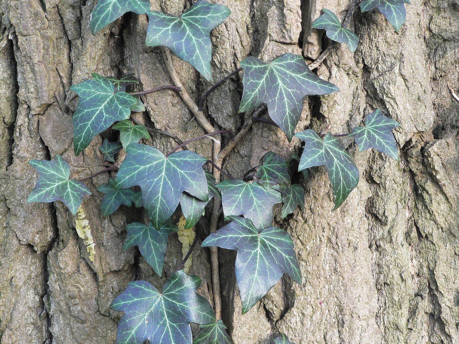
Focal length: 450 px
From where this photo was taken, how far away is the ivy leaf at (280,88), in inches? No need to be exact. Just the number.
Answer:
10
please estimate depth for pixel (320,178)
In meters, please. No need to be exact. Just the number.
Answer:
0.28
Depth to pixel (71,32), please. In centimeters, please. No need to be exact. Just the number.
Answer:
30
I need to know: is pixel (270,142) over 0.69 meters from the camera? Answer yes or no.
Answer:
no
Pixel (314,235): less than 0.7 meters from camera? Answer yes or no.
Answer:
yes
